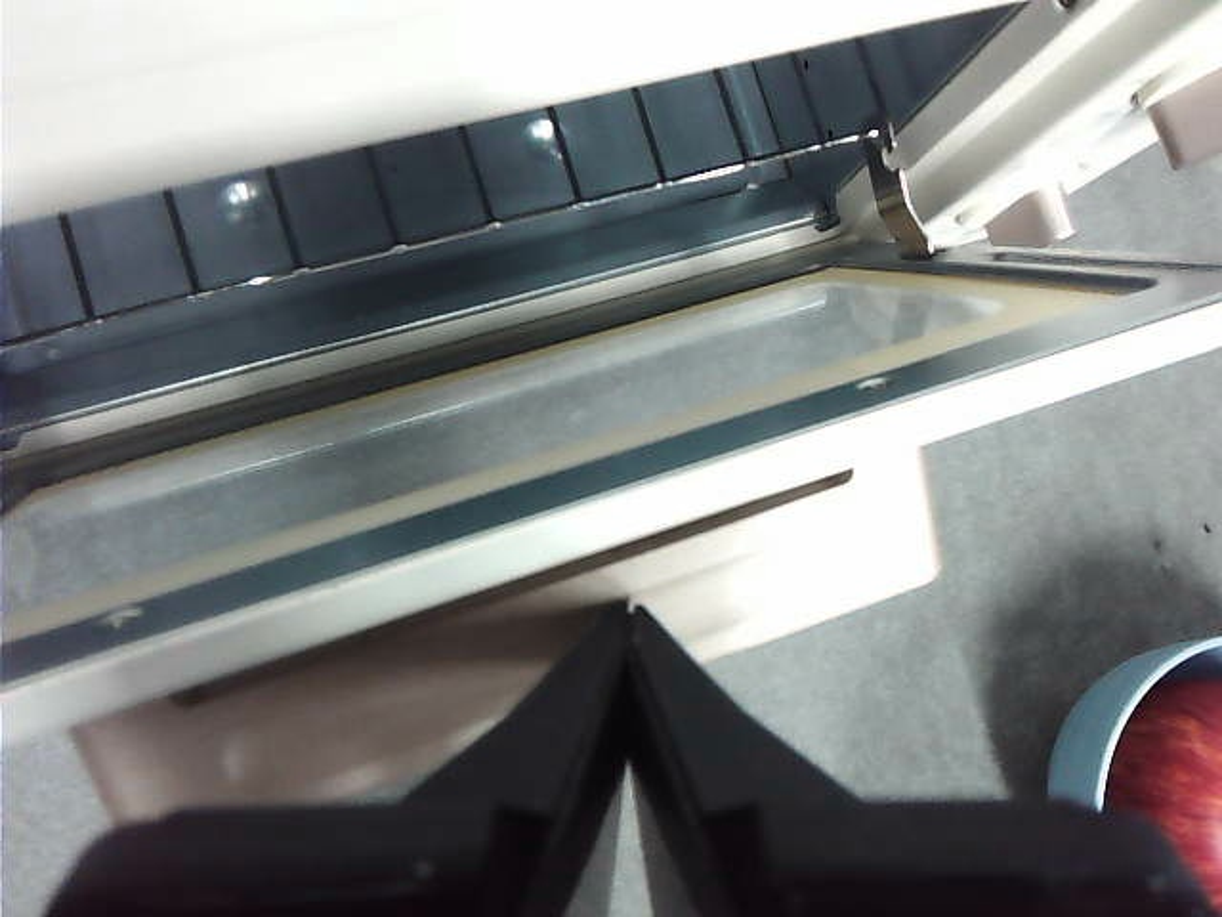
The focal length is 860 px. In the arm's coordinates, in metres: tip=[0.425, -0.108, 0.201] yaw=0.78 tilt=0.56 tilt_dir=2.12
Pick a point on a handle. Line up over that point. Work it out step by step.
Handle: pixel (764, 455)
Going straight down, the gripper lands at: (564, 645)
Gap right in the image ≈ 0.017 m
Gap up in the image ≈ 0.028 m
Image right, in the arm's axes = (cos(yaw), sin(yaw)) = (cos(0.78), sin(0.78)) = (0.711, 0.703)
Image up, in the arm's axes = (-sin(yaw), cos(yaw)) = (-0.703, 0.711)
Move = gap right × image right + gap up × image up = 0.017 × (0.711, 0.703) + 0.028 × (-0.703, 0.711) = (-0.008, 0.032) m
Goal = tip + move = (0.425, -0.108) + (-0.008, 0.032) = (0.417, -0.076) m
Length of the move = √((-0.008)² + 0.032²) = 0.033 m
Already lined up (within 0.02 m)? 0.033 ≥ 0.02, so no
